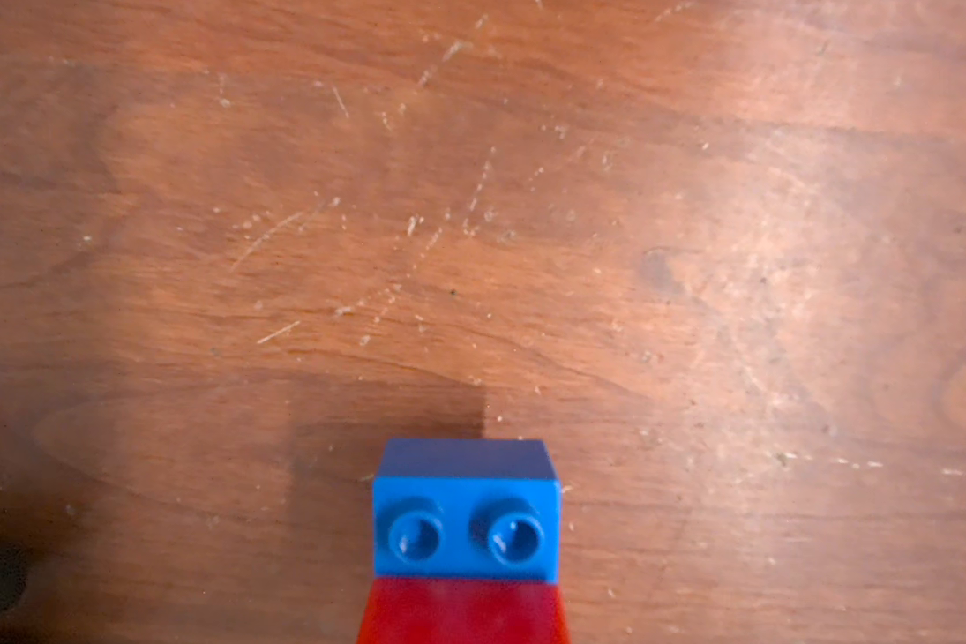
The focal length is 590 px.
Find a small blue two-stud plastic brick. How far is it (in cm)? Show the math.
Position in the image: (465, 497)
Edges: (374, 505), (559, 512)
Size in pixels = √((559 - 374)² + (512 - 505)²) = 185 px
True size ≈ 3.0 cm
Depth = focal length × true size / size in pixels = 590 × 3.0 / 185 = 9.6 cm
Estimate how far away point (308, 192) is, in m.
0.131
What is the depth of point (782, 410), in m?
0.140
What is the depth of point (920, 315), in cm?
13.6
